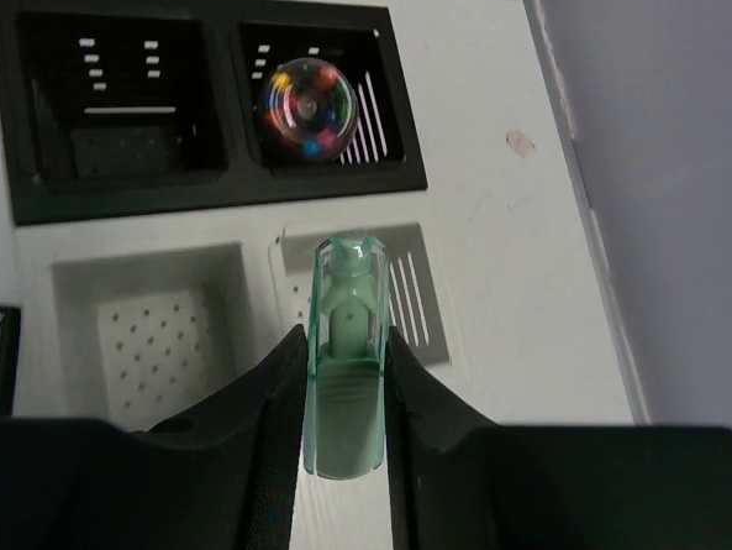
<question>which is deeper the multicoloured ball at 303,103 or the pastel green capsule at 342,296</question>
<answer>multicoloured ball</answer>
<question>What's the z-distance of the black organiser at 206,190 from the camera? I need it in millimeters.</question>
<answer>220</answer>
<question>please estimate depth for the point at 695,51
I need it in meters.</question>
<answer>0.386</answer>
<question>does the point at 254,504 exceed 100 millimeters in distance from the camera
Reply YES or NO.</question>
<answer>NO</answer>
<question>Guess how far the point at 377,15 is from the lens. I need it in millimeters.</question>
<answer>271</answer>
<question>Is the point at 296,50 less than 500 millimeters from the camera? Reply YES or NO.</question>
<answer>YES</answer>
